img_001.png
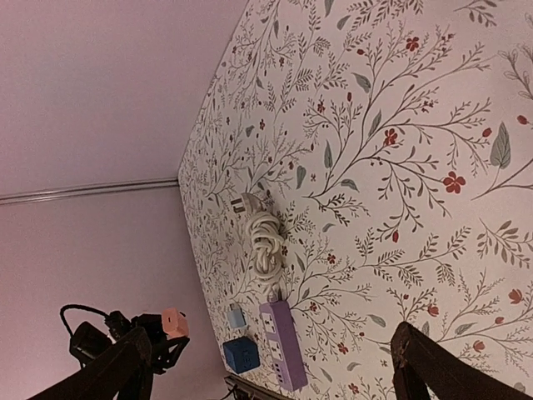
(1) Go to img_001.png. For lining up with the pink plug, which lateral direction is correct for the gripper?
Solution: left
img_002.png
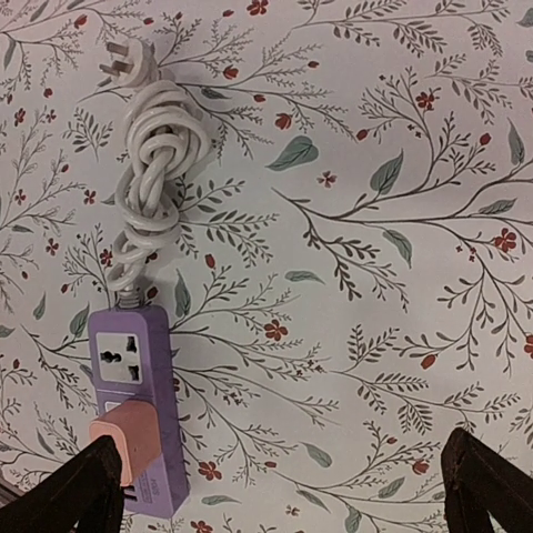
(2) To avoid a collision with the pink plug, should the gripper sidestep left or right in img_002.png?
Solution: right
